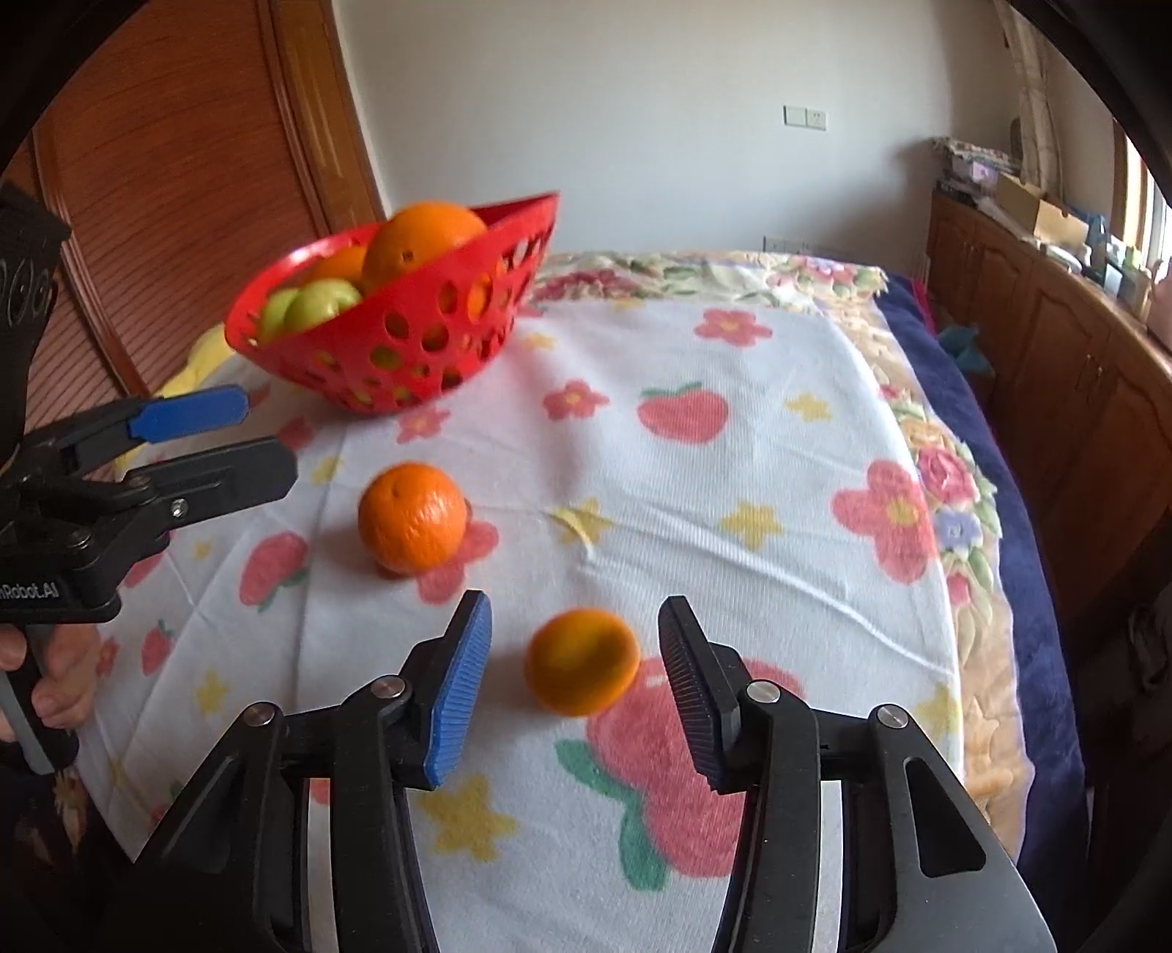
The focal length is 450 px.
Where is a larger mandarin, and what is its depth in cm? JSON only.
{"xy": [412, 517], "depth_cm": 16.0}
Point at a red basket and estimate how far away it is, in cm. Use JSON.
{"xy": [469, 279], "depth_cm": 19.5}
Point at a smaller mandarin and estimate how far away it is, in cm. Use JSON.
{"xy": [581, 662], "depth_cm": 12.1}
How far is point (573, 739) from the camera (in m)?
0.129
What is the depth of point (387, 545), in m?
0.160
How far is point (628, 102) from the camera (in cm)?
130.2
